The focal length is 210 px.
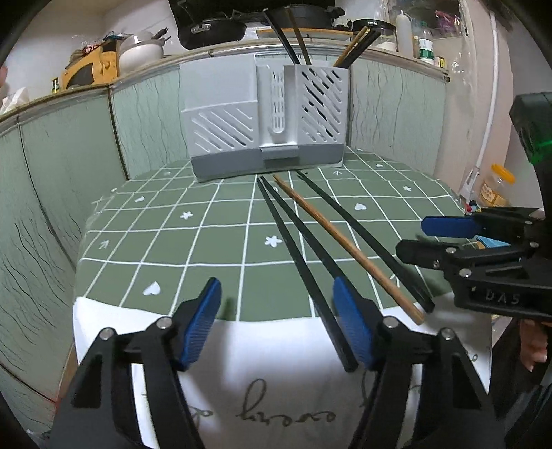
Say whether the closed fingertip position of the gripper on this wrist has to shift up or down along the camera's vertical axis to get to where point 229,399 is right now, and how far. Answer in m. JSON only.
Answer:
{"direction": "down", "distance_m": 0.052}

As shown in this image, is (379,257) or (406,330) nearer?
(406,330)

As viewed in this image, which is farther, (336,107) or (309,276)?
(336,107)

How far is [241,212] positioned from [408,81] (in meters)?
0.766

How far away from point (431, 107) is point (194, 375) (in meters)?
0.954

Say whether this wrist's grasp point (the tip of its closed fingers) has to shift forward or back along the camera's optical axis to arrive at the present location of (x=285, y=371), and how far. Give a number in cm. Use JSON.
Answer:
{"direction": "back", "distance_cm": 3.5}

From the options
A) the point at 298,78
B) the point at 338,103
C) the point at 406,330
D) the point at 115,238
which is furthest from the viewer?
the point at 338,103

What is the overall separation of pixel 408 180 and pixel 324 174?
142 mm

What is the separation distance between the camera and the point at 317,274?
15.1 cm

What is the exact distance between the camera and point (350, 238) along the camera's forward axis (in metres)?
0.182

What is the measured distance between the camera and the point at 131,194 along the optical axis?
277 mm

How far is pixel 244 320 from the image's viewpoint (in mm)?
124

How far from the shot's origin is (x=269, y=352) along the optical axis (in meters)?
0.106

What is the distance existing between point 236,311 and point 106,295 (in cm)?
11.8

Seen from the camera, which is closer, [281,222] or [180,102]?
[281,222]

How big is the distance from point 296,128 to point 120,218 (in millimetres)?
272

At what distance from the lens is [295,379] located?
0.092 metres

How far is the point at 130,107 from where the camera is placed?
56.4cm

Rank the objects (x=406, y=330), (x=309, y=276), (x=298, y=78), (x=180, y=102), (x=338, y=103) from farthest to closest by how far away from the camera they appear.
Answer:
1. (x=180, y=102)
2. (x=338, y=103)
3. (x=298, y=78)
4. (x=309, y=276)
5. (x=406, y=330)

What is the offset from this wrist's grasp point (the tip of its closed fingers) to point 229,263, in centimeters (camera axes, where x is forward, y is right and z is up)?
(3.3, -3.6, 0.8)

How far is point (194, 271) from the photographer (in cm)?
15.7

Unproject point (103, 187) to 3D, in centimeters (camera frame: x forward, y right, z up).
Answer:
(59.9, -65.4, 16.0)

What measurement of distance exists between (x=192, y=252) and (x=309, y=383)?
0.452 ft

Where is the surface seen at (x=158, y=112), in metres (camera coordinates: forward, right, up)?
(0.593, -0.423, 0.423)

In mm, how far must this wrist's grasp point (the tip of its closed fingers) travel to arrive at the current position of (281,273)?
24

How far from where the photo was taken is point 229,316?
0.414 feet

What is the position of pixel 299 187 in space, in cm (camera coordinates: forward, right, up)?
(26.4, 3.0, 5.3)
